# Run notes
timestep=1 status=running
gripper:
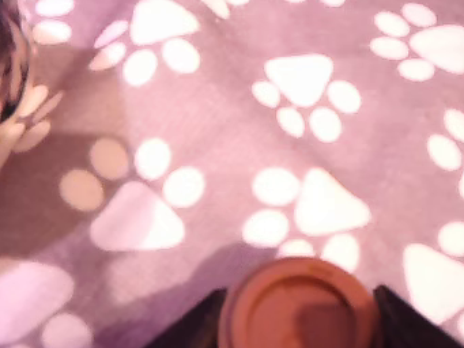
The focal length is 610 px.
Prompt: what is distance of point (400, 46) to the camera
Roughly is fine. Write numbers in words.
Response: One hundred eighty-nine millimetres.

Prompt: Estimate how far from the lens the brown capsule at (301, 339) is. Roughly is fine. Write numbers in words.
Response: One hundred ten millimetres.

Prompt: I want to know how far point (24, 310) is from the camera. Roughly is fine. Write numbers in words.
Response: One hundred thirty-seven millimetres.

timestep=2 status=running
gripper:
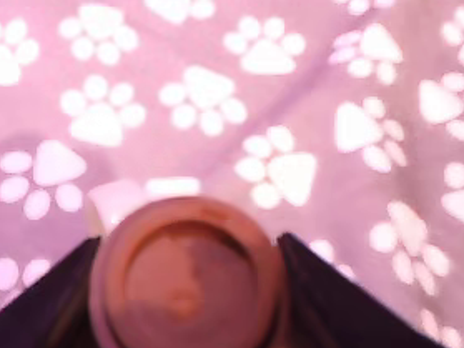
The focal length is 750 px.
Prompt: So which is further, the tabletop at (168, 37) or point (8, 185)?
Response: The tabletop at (168, 37).

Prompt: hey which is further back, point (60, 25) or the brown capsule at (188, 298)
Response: Point (60, 25).

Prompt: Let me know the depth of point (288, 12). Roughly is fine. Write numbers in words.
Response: Three hundred thirty-three millimetres.

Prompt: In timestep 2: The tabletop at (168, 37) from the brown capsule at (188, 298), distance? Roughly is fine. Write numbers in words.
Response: Two hundred seventeen millimetres.

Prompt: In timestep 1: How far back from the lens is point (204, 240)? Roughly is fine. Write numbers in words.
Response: One hundred fifty-one millimetres.

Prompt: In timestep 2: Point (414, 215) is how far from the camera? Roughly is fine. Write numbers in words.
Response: Two hundred eighty-seven millimetres.

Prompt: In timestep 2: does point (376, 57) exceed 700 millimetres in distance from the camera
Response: No.

